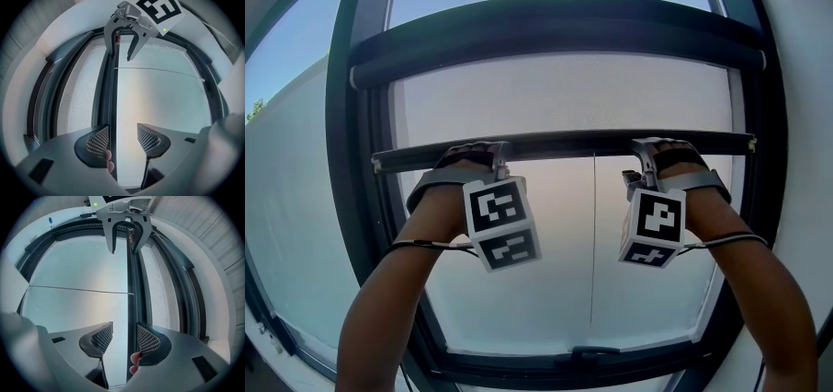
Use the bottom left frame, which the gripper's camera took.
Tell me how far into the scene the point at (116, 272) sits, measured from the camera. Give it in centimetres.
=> 21.0 cm
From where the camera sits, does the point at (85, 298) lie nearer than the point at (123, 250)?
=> Yes
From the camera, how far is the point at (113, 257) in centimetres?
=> 23.1 cm
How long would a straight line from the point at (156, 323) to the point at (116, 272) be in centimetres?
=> 24.7 cm
